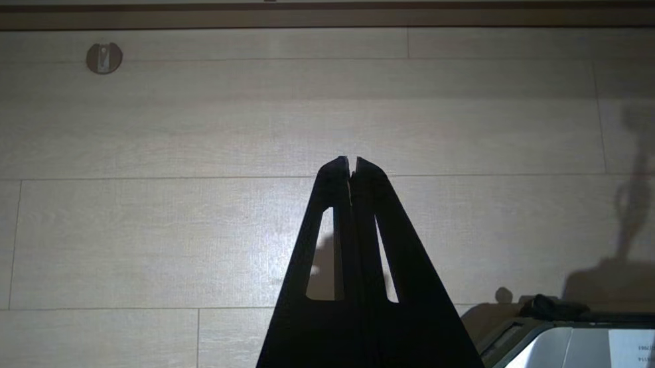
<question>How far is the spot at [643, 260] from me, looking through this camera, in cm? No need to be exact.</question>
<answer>68</answer>
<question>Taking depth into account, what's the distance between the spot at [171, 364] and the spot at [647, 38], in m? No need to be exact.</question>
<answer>0.93</answer>
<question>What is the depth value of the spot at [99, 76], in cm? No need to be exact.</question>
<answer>69</answer>
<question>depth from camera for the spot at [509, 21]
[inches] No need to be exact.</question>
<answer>28</answer>
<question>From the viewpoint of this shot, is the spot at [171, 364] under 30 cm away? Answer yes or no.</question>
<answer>No</answer>
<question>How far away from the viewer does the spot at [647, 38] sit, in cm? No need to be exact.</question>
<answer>74</answer>
